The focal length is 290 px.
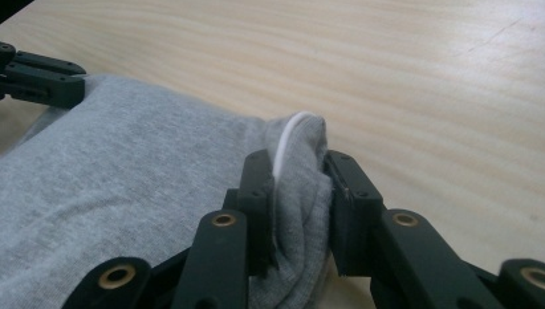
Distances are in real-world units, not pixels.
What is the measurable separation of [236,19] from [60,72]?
132 millimetres

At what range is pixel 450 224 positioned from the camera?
108 millimetres

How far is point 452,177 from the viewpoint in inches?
4.59

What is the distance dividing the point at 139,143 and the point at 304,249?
5.02 inches

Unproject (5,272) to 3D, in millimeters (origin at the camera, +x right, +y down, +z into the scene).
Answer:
(-118, 52, 126)

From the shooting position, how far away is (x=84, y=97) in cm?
20.4

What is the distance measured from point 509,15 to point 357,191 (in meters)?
0.152

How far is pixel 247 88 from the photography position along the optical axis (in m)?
0.178

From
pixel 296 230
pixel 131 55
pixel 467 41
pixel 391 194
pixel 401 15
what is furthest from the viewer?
pixel 131 55

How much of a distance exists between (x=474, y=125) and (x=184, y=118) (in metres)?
0.147

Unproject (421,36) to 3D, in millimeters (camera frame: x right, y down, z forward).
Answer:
(83, -66, 161)

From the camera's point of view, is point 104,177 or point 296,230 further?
point 104,177

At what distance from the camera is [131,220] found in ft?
0.422

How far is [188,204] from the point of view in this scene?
0.121 meters

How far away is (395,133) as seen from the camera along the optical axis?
0.134m

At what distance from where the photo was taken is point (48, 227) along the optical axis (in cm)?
14.8

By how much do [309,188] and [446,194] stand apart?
0.061m

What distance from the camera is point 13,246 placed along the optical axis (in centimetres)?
13.8

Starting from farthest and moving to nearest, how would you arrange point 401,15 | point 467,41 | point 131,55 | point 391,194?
point 131,55
point 401,15
point 467,41
point 391,194

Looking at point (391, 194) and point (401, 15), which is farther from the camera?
point (401, 15)

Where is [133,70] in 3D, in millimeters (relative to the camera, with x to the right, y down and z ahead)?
(-110, -66, 225)

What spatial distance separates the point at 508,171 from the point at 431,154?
0.089 feet

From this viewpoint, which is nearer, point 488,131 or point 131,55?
point 488,131
